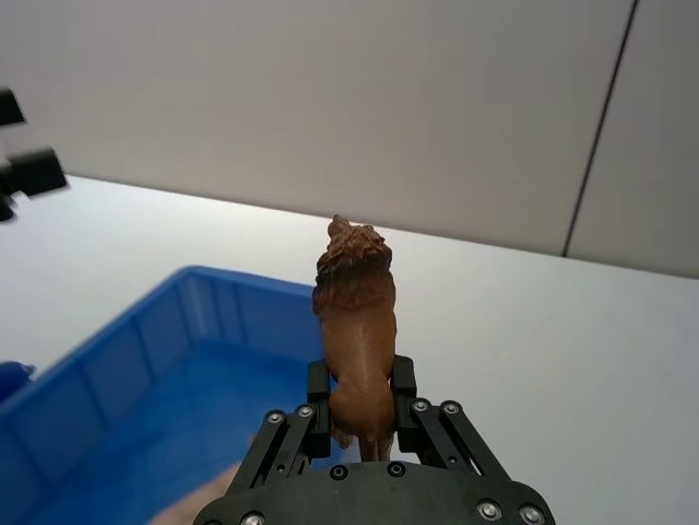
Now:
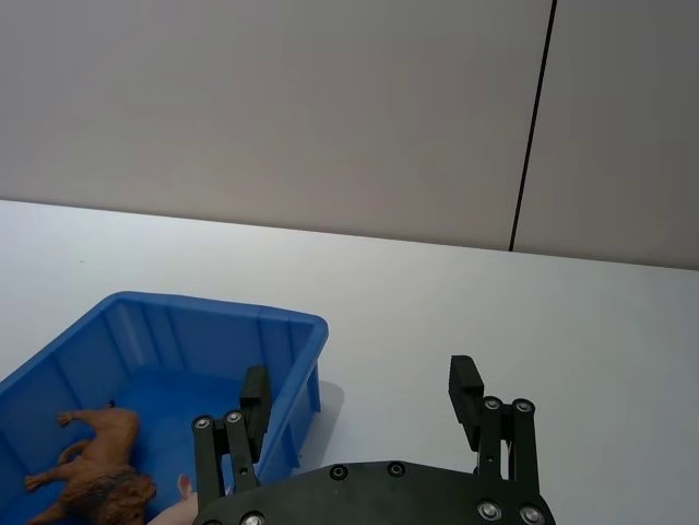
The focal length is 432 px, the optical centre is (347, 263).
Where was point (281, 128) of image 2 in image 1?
[342, 121]
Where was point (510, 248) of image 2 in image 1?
[564, 254]
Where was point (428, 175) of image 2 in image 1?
[486, 174]
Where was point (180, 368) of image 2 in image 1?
[240, 342]
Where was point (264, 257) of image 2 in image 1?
[318, 245]
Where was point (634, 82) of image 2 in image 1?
out of view
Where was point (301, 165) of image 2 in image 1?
[359, 158]
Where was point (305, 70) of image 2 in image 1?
[371, 65]
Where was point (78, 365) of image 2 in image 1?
[152, 331]
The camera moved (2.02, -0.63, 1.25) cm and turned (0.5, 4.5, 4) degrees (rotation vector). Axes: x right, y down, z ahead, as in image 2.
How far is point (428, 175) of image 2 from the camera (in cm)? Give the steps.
Same point in image 1: (486, 174)
Lens distortion: small
Corrected for the turn = (486, 174) rotated by (-0.5, -4.5, -4) degrees = (443, 172)
Shift in x = 443 - 428 = 15 px
Pixels from centre = 443 - 347 = 96 px
Depth = (focal length * move right - pixels from centre * move ahead) / shift = (432 * 2.02 - 96 * 1.25) / 15 = (872.64 - 120) / 15 = 752.64 / 15 = 50.2 cm
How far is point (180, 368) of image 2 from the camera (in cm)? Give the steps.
Same point in image 1: (240, 342)
Lens distortion: small
Corrected for the turn = (240, 342) rotated by (-0.5, -4.5, -4) degrees = (209, 356)
Shift in x = 209 - 180 = 29 px
Pixels from centre = 209 - 347 = -138 px
Depth = (focal length * move right - pixels from centre * move ahead) / shift = (432 * 2.02 - (-138) * 1.25) / 29 = (872.64 - (-172.5)) / 29 = 1045.14 / 29 = 36.0 cm
